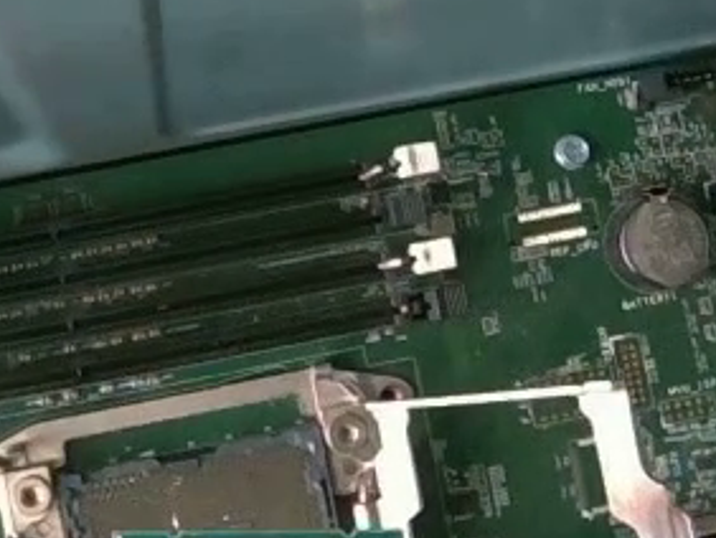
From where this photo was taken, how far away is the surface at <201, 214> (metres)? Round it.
0.22 metres.

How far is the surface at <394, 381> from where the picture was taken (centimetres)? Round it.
23 centimetres.

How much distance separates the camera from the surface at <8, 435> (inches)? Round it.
8 inches.

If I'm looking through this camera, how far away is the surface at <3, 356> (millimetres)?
213 millimetres.

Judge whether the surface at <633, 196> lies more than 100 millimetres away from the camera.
Yes.

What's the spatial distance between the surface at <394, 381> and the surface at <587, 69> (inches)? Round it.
3 inches.

